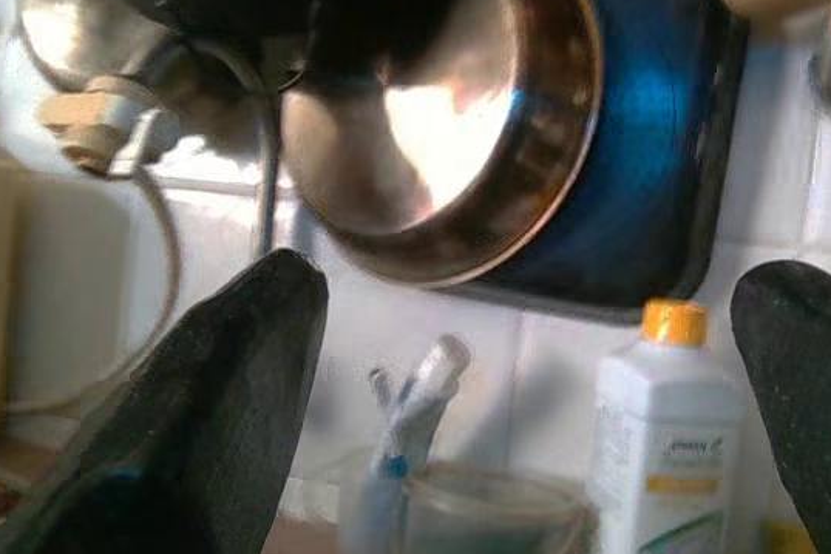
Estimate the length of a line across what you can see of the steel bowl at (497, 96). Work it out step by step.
Physical span ≈ 23.8 cm
Edges: (330, 229), (596, 18)
Span in pixels = √((596 - 330)² + (229 - 18)²) = 340 px
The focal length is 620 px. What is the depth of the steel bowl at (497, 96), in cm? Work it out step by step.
Distance = focal length · physical span / span in pixels = 620 · 23.8 / 340 = 43.4 cm
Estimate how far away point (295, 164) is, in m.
0.479
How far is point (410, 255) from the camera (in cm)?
44.5
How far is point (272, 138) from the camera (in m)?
0.514
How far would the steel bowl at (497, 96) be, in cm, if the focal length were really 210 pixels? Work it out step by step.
Distance = focal length · physical span / span in pixels = 210 · 23.8 / 340 = 14.7 cm
